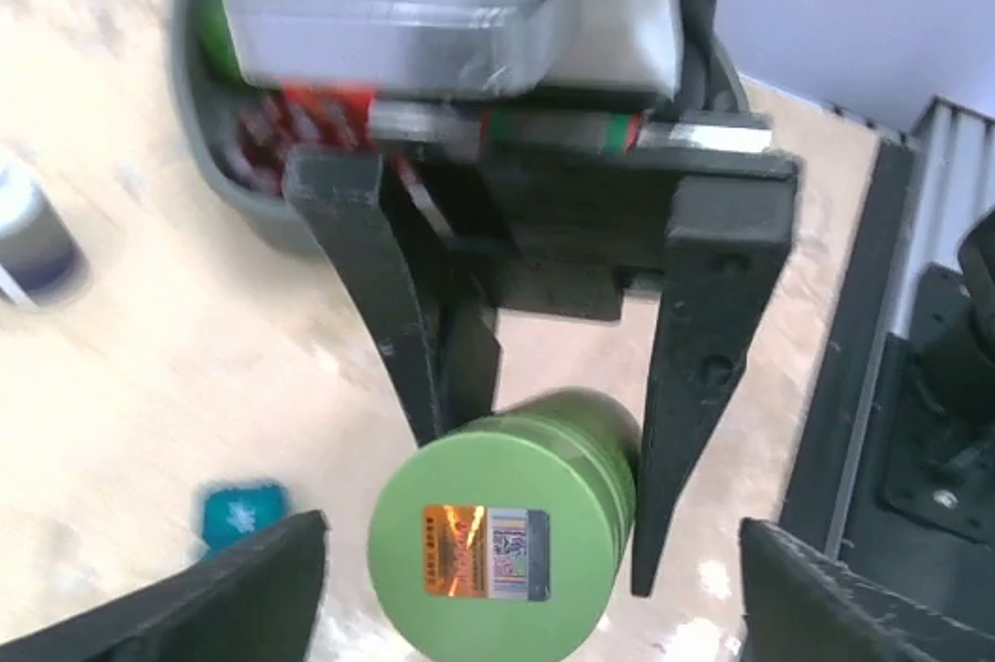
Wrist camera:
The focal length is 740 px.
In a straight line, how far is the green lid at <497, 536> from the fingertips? 0.9 cm
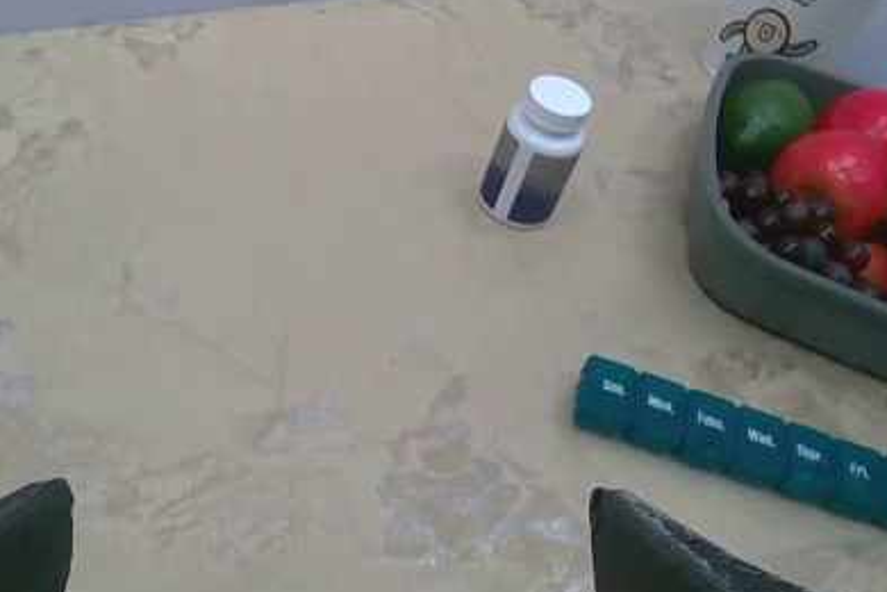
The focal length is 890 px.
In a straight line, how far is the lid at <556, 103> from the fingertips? 42.3 cm
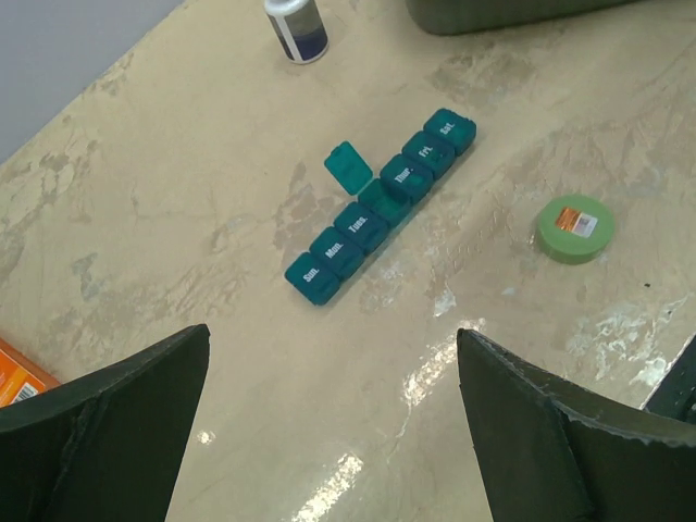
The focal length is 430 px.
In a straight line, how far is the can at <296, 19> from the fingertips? 38.7 cm
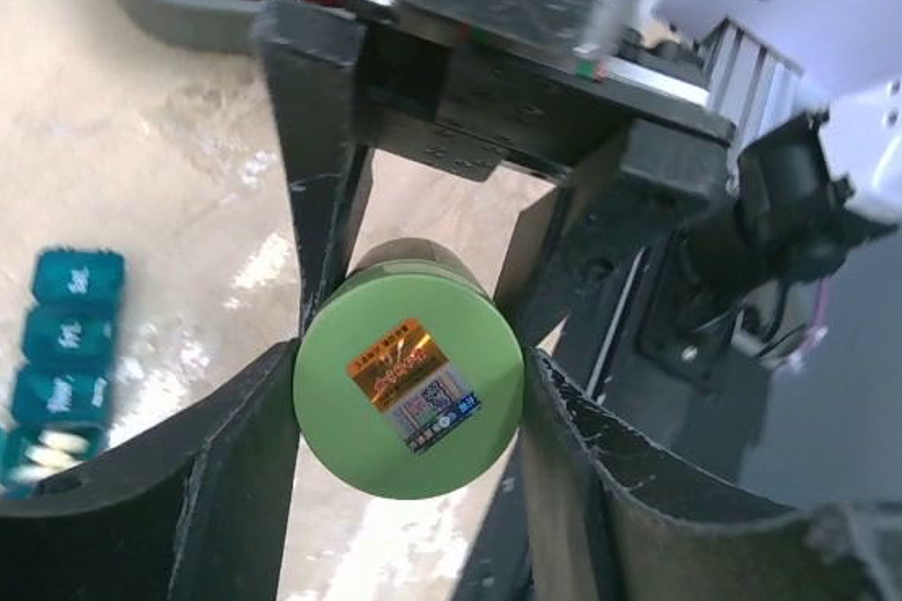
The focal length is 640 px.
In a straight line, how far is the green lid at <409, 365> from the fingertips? 1.5 cm
